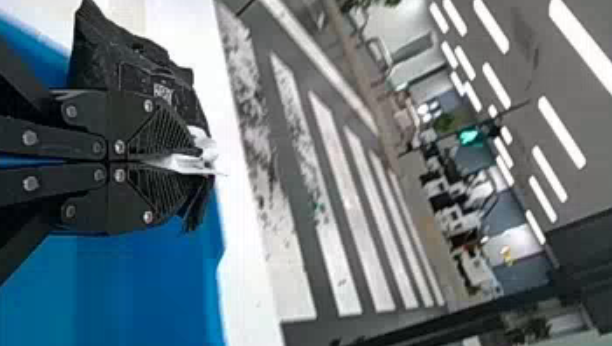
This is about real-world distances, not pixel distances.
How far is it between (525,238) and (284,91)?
5.198 metres

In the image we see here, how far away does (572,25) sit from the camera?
3.584 m

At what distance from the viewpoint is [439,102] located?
6.422 meters

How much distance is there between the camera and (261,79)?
285.3 centimetres

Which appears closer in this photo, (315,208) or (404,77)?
(315,208)

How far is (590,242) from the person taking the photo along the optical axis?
1217 mm

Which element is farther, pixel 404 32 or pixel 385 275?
pixel 404 32

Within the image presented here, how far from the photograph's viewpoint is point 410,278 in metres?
4.271

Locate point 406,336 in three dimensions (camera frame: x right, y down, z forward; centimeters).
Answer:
(33.8, 54.9, 128.3)

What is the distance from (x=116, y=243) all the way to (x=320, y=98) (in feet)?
13.072

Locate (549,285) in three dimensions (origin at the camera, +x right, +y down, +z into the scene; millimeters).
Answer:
(754, 349, 1163)

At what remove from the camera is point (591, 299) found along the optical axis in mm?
1167

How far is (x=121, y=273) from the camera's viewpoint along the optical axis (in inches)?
10.88

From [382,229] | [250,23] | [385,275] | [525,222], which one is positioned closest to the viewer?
[250,23]

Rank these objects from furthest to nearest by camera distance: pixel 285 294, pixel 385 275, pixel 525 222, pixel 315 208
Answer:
pixel 525 222, pixel 385 275, pixel 315 208, pixel 285 294

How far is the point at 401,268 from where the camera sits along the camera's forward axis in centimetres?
411.0

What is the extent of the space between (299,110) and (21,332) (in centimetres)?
321.3

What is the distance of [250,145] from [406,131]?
4.876m

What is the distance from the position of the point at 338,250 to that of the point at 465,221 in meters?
4.474

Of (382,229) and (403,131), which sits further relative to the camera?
(403,131)

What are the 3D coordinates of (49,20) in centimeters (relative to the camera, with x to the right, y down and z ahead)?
(-21.7, -13.0, 31.8)

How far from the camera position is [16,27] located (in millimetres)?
208

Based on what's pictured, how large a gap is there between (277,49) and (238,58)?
0.989 metres
